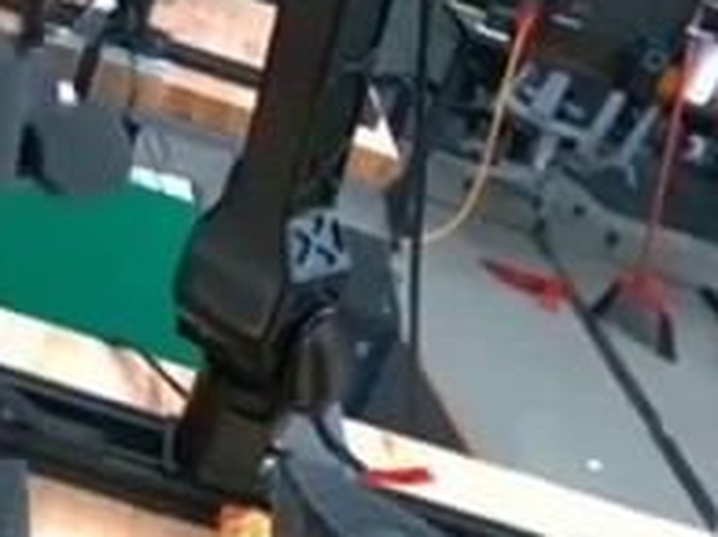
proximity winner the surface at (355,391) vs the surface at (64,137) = The surface at (64,137)
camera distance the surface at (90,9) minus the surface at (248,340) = 1059 mm
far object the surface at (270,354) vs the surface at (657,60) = The surface at (657,60)
